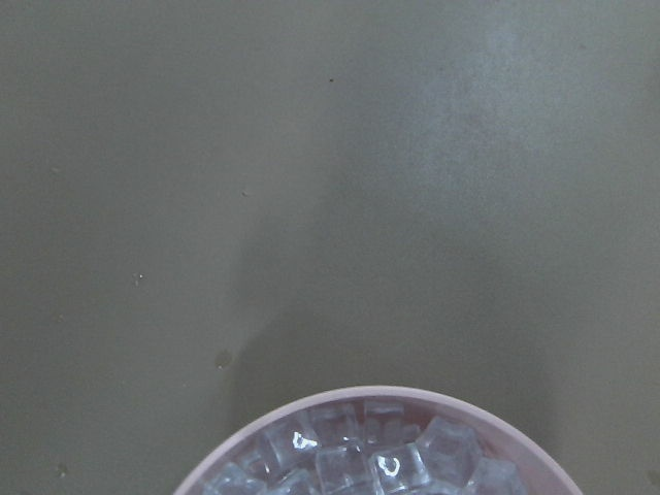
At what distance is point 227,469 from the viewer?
22.0 cm

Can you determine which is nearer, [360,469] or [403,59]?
[360,469]

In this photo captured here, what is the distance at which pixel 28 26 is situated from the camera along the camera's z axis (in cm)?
31.6

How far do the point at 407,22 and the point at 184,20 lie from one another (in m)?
0.151

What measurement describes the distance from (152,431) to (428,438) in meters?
0.162

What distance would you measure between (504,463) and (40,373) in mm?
264

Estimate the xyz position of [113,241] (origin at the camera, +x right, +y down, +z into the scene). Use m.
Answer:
(-0.136, -0.003, 0.297)

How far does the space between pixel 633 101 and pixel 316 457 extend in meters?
0.307

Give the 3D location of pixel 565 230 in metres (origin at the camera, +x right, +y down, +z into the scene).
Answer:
(0.152, -0.010, 0.308)

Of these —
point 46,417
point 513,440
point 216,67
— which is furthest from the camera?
point 216,67

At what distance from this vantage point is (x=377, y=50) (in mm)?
322

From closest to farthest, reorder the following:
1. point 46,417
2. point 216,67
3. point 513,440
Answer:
point 513,440 → point 46,417 → point 216,67

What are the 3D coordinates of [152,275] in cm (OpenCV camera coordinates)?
(-11.1, 1.8, 29.5)

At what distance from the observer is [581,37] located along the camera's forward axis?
329 mm

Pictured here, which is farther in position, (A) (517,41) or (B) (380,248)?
(A) (517,41)

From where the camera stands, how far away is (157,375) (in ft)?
0.941

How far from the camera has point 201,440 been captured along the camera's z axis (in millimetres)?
282

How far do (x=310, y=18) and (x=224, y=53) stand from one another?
0.208 ft

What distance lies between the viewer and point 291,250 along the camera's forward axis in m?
0.301

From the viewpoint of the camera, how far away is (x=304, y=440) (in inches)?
9.08

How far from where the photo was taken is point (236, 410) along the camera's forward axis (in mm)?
285

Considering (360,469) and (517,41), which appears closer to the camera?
(360,469)

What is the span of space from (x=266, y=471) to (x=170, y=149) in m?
0.201
